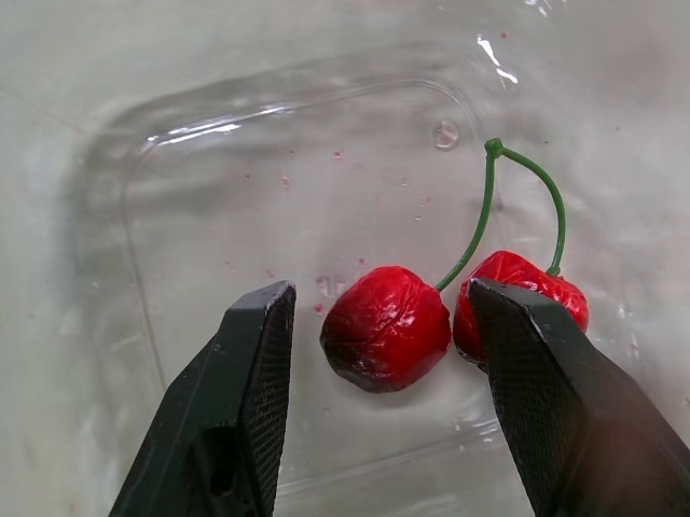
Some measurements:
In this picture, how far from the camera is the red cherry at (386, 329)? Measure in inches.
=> 3.9
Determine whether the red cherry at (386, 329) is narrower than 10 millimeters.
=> No
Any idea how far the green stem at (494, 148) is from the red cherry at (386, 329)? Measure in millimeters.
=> 61
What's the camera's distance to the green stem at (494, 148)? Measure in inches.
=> 4.7
